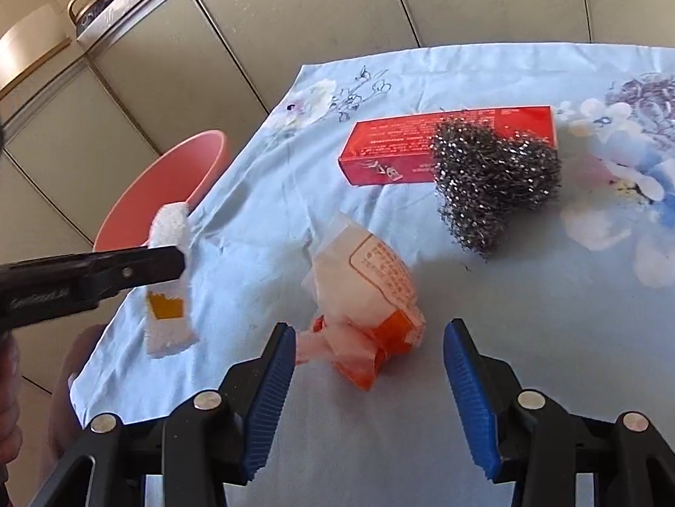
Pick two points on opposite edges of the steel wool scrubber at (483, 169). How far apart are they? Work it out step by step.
Physical size ≈ 5.8 cm
Edge pixels: (440, 123), (519, 209)
Size in the image = √((519 − 440)² + (209 − 123)²) = 117 px
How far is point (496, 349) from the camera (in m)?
0.15
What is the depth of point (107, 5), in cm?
68.6
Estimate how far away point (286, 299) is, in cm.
21.3
